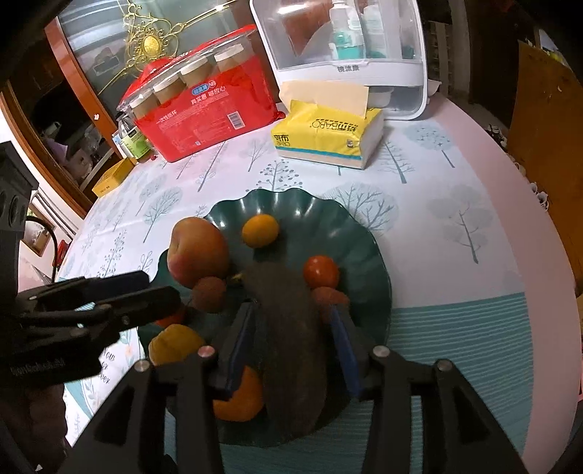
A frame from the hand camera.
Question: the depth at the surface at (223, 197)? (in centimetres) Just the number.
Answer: 29.8

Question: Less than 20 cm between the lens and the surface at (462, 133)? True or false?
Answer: false

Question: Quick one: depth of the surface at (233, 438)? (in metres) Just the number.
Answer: 0.112

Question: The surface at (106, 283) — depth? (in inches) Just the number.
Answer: 4.9

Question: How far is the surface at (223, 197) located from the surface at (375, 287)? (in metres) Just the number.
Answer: 0.238

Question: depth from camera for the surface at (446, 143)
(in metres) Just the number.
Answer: 0.245

